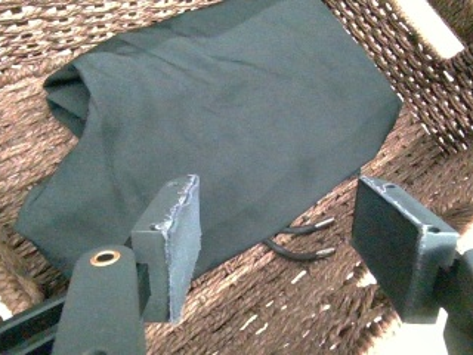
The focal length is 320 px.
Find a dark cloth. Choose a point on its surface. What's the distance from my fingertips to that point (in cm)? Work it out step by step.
Where the fingertips would meet: pixel (277, 198), depth ≈ 11.4 cm
Dark cloth: pixel (237, 95), depth ≈ 23.7 cm
Forward = object depth − fingertip depth = 23.7 − 11.4 = 12.3 cm
Right of the fingertips ≈ -1.9 cm
Down from the fingertips ≈ -6.8 cm
Distance = √(forward² + right² + down²) = √(12.3² + (-1.9)² + (-6.8)²) = 14.2 cm
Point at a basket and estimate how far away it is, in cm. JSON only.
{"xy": [272, 305], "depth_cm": 23.9}
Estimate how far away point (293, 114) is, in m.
0.248
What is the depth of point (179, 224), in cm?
8.0
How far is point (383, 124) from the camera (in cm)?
28.6
